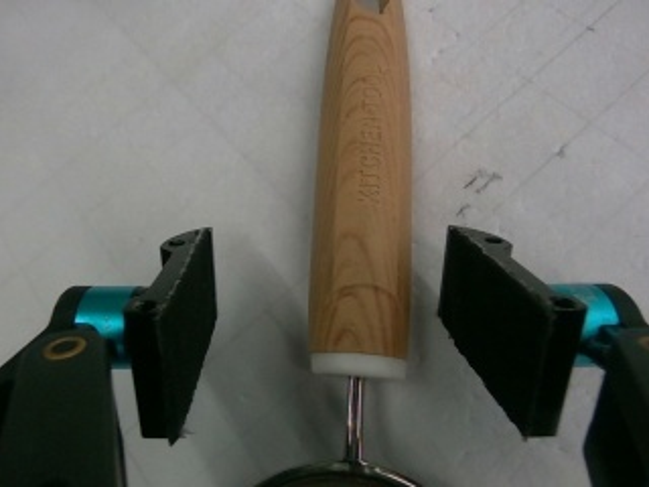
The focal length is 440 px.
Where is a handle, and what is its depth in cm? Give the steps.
Location: (362, 191)
Endpoints: (315, 189), (410, 189)
Size in pixels = 410 - 315 = 95 px
Actual size ≈ 2.2 cm
Distance = focal length · actual size / size in pixels = 440 · 2.2 / 95 = 10.2 cm
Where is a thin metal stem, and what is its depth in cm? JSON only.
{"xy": [351, 414], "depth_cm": 9.7}
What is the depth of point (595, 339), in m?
0.07
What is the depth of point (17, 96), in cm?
15.4
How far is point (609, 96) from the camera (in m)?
0.11
